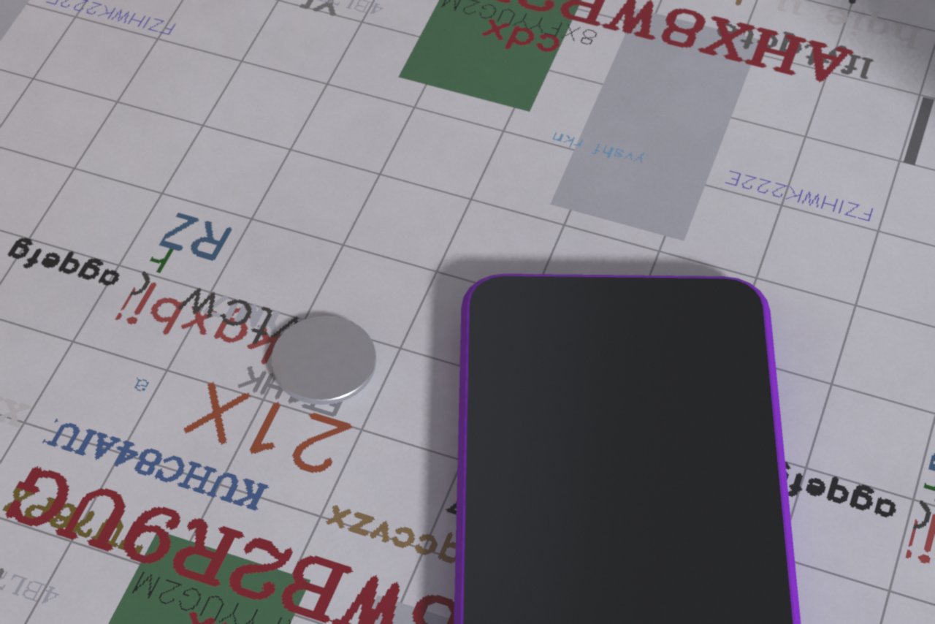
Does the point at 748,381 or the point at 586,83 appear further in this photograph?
the point at 586,83

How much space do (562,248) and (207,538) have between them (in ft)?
0.378

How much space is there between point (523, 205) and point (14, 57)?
144mm

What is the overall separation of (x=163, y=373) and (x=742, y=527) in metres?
0.139

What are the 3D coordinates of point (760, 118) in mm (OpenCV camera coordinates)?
(76, -50, 505)

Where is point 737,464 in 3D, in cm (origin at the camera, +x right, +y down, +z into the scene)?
(6.0, 3.4, 43.1)

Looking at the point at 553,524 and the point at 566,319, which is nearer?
the point at 553,524

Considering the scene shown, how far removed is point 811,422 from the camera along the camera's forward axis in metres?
0.448

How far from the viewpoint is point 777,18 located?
0.527 m

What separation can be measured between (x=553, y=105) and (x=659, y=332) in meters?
0.083

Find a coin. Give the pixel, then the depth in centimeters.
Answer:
[323, 360], 45.6 centimeters

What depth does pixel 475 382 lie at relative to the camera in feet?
1.459

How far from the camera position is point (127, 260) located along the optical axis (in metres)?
0.477

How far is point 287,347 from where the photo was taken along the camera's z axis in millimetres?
458

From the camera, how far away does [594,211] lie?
1.595 ft

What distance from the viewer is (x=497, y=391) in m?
0.443

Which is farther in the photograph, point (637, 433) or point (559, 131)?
point (559, 131)

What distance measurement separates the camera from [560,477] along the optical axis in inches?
16.89
